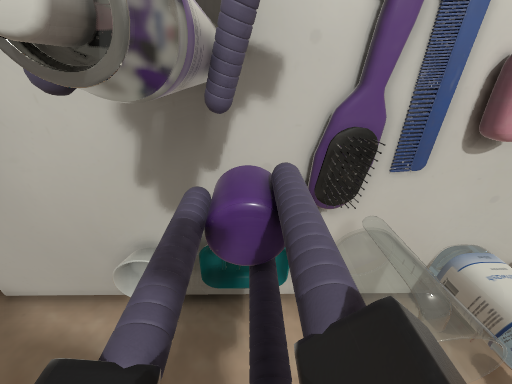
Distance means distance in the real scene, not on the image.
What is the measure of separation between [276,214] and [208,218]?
3.4 centimetres

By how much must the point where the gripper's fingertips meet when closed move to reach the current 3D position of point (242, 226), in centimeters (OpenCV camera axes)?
(-0.2, 1.0, -3.5)

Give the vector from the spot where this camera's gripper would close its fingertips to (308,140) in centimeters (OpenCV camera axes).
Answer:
(6.2, -6.3, 8.9)

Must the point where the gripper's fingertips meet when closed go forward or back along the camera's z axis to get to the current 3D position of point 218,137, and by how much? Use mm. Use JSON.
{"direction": "forward", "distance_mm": 84}

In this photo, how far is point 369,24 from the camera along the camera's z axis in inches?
7.12

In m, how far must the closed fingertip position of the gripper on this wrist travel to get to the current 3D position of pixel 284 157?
0.115

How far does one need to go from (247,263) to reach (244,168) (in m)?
0.056

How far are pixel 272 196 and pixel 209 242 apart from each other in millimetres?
41

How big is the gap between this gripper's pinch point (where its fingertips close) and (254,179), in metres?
0.026

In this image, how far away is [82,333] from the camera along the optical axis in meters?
0.302

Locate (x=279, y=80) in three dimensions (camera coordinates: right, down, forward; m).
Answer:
(0.022, -0.105, 0.200)

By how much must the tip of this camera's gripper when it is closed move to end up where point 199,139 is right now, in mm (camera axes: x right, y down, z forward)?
(-55, -63, 84)

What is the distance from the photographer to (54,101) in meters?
0.202

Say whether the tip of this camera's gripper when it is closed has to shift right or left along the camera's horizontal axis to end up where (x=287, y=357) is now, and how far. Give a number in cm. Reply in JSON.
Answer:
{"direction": "right", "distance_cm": 1.8}

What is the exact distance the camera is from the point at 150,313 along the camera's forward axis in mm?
61

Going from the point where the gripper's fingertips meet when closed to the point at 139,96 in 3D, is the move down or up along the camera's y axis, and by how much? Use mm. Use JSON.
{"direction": "up", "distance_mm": 38}

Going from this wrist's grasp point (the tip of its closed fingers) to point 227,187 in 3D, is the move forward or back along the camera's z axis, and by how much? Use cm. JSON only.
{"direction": "back", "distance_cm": 2.5}

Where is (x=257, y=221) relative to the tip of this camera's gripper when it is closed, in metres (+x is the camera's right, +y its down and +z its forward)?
(0.006, 0.008, -0.036)

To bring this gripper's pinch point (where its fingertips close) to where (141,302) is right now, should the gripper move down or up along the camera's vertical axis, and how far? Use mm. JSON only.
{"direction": "down", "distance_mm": 26}

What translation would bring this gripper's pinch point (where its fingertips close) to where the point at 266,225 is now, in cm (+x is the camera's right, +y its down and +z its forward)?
(1.0, 1.0, -3.4)
